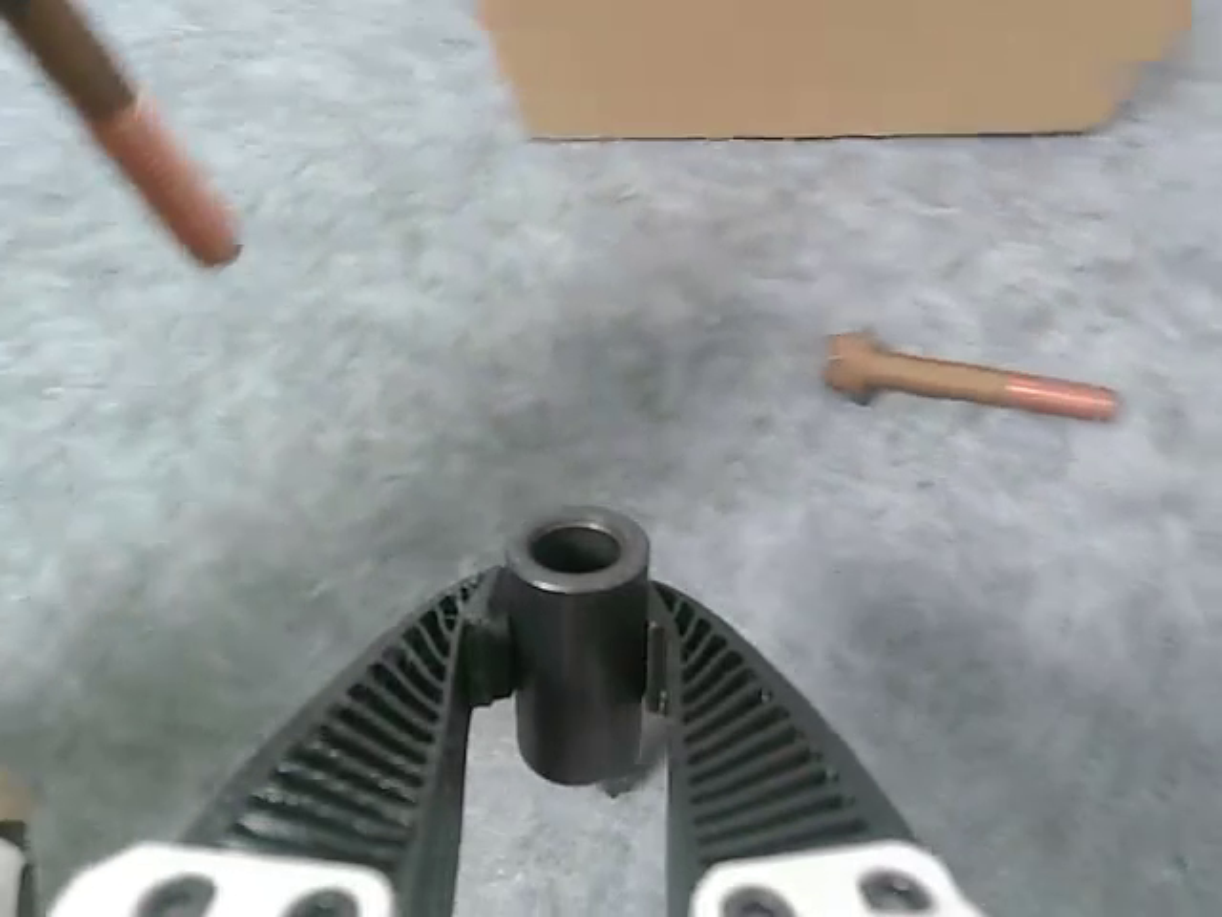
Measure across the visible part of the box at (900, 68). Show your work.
True span ≈ 18.6 cm
Edges: (501, 68), (1140, 68)
Span in pixels = 1140 − 501 = 639 px
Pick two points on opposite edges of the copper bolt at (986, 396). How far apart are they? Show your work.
True span ≈ 7.0 cm
Edges: (828, 359), (1086, 420)
Span in pixels = √((1086 − 828)² + (420 − 359)²) = 265 px
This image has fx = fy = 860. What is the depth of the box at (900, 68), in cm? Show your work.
Depth = focal length × true span ÷ span in pixels = 860 × 18.6 ÷ 639 = 25.0 cm
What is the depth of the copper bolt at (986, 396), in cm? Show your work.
Depth = focal length × true span ÷ span in pixels = 860 × 7.0 ÷ 265 = 22.7 cm
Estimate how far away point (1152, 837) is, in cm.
19.2
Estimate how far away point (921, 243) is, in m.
0.26
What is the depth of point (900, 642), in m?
0.21
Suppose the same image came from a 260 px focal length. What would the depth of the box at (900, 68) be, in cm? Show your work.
Depth = focal length × true span ÷ span in pixels = 260 × 18.6 ÷ 639 = 7.6 cm
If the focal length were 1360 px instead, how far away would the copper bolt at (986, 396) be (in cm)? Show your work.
Depth = focal length × true span ÷ span in pixels = 1360 × 7.0 ÷ 265 = 35.9 cm
